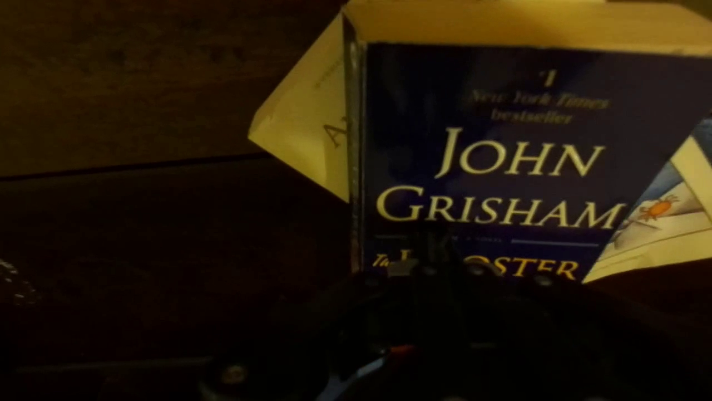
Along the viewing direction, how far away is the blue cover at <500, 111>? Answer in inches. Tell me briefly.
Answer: Roughly 4.9 inches.
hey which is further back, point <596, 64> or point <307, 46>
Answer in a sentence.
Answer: Point <307, 46>, it's more distant.
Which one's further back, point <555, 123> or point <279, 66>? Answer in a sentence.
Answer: Point <279, 66> lies farther out.
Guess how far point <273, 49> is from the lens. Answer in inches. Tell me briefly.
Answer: About 6.9 inches from the camera.
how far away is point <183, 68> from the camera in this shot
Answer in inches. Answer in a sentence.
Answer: The depth is 7.2 inches.
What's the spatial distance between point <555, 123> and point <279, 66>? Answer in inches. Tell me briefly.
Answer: Roughly 4.6 inches in a straight line.
